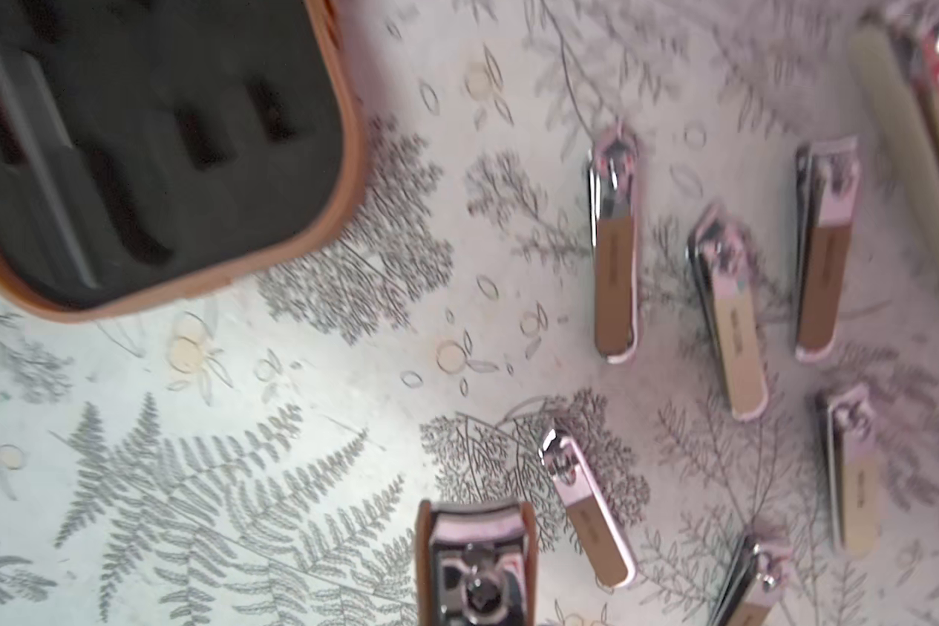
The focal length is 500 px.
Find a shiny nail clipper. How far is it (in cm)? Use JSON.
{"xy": [564, 460], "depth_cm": 15.3}
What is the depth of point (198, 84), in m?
0.13
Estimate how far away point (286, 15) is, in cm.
12.5
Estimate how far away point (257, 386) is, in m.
0.16
